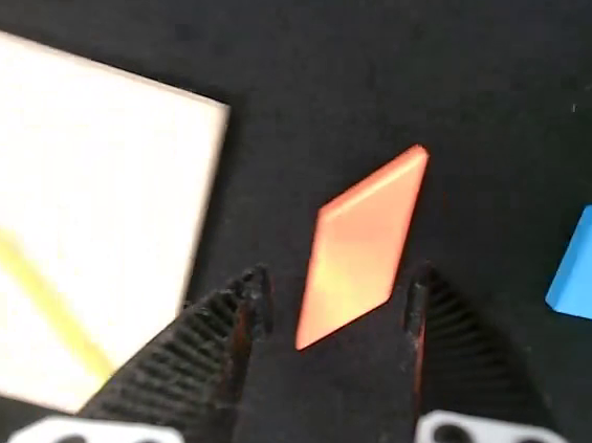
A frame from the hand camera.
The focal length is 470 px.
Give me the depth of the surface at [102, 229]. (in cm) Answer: 15.1 cm
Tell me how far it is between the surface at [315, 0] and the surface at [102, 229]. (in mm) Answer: 93 mm
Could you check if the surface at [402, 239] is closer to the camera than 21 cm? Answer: yes
